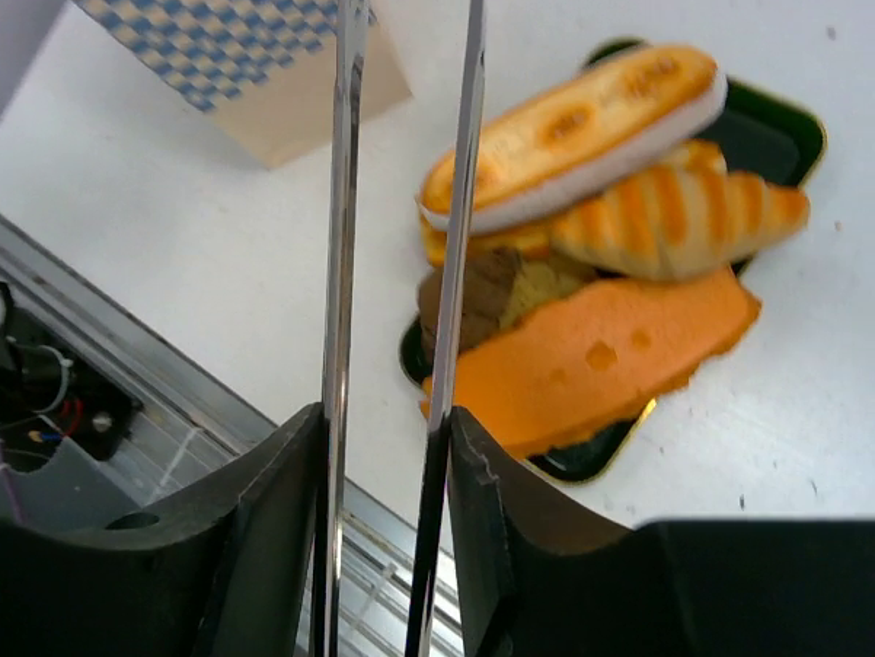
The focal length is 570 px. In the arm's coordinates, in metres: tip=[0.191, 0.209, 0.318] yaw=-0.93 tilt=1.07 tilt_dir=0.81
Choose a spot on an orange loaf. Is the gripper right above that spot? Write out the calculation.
Orange loaf: pixel (586, 362)
Going straight down, the gripper lands at: (517, 440)
Error right in the picture ~ 0.052 m
Error up in the picture ~ 0.050 m
Picture right, in the arm's axes = (cos(yaw), sin(yaw)) = (cos(-0.93), sin(-0.93)) = (0.598, -0.802)
Picture up, in the arm's axes = (-sin(yaw), cos(yaw)) = (0.802, 0.598)
Move = error right * picture right + error up * picture up = 0.052 * (0.598, -0.802) + 0.050 * (0.802, 0.598) = (0.071, -0.012) m
New position = tip + move = (0.191, 0.209) + (0.071, -0.012) = (0.262, 0.197) m
Distance to move = sqrt(0.071**2 + (-0.012)**2) = 0.072 m
Lined up (within 0.02 m)? 0.072 >= 0.02, so no
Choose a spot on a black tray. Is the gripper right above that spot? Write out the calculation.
Black tray: pixel (769, 137)
Going straight down, the gripper lands at: (517, 440)
Error right in the picture ~ 0.188 m
Error up in the picture ~ 0.219 m
Picture right, in the arm's axes = (cos(yaw), sin(yaw)) = (cos(-0.93), sin(-0.93)) = (0.598, -0.802)
Picture up, in the arm's axes = (-sin(yaw), cos(yaw)) = (0.802, 0.598)
Move = error right * picture right + error up * picture up = 0.188 * (0.598, -0.802) + 0.219 * (0.802, 0.598) = (0.288, -0.020) m
New position = tip + move = (0.191, 0.209) + (0.288, -0.020) = (0.479, 0.189) m
Distance to move = sqrt(0.288**2 + (-0.020)**2) = 0.289 m
Lined up (within 0.02 m)? 0.289 >= 0.02, so no
